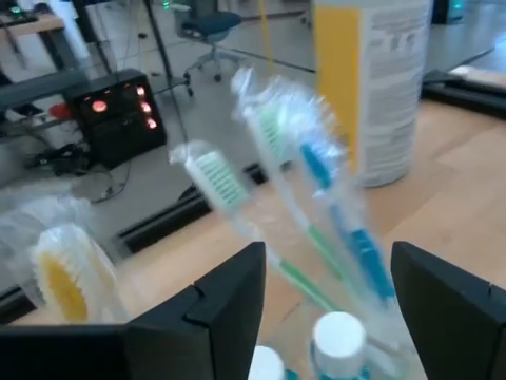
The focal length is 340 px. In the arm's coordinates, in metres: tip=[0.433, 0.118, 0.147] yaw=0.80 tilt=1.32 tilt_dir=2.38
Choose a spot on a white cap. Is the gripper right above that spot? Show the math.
White cap: pixel (341, 338)
Where the gripper would land: (327, 352)
Error right in the picture ≈ 0.006 m
Error up in the picture ≈ 0.006 m
Picture right, in the arm's axes = (cos(yaw), sin(yaw)) = (cos(0.80), sin(0.80)) = (0.697, 0.717)
Picture up, in the arm's axes = (-sin(yaw), cos(yaw)) = (-0.717, 0.697)
Move = error right × picture right + error up × picture up = 0.006 × (0.697, 0.717) + 0.006 × (-0.717, 0.697) = (0.000, 0.008) m
New position = tip + move = (0.433, 0.118) + (0.000, 0.008) = (0.433, 0.126) m
Length of the move = √(0.000² + 0.008²) = 0.008 m
Lined up (within 0.02 m)? 0.008 < 0.02, so yes
